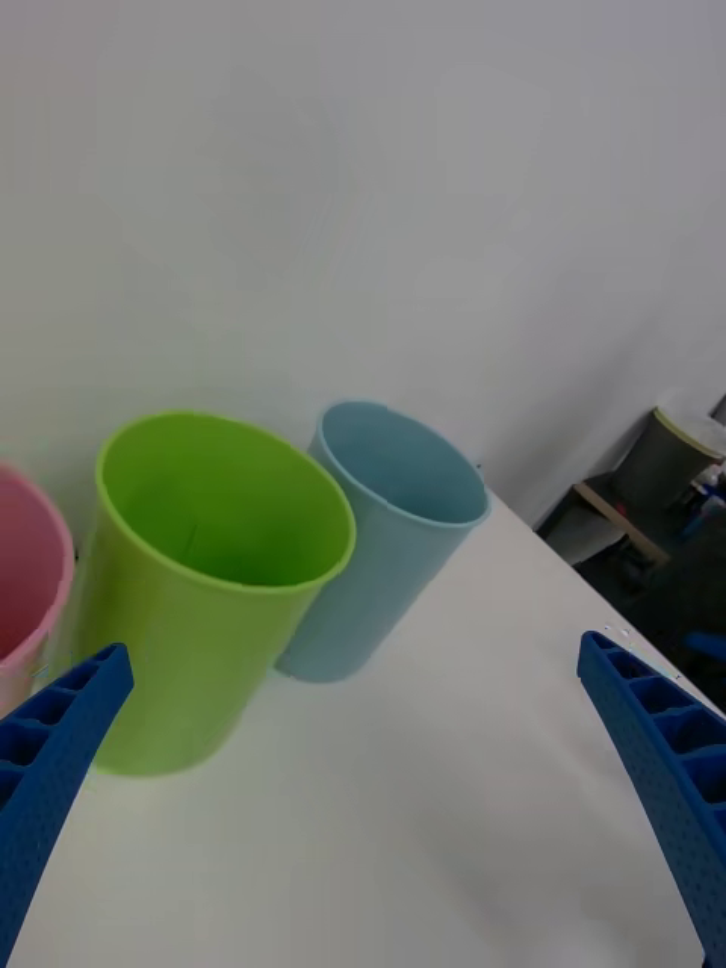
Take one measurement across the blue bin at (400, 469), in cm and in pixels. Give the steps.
Real size ≈ 22.0 cm
Opposite edges: (374, 649), (408, 418)
Size in pixels = √((408 − 374)² + (649 − 418)²) = 233 px
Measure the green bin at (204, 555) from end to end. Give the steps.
Real size ≈ 26.0 cm
Opposite edges: (173, 771), (241, 422)
Size in pixels = √((241 − 173)² + (771 − 422)²) = 356 px
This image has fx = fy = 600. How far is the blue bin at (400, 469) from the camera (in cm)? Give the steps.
Distance = focal length × real size ÷ size in pixels = 600 × 22.0 ÷ 233 = 56.7 cm
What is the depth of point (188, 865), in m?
0.40
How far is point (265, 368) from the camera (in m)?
0.55
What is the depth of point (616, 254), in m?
0.84
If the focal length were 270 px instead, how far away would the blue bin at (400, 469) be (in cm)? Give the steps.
Distance = focal length × real size ÷ size in pixels = 270 × 22.0 ÷ 233 = 25.5 cm
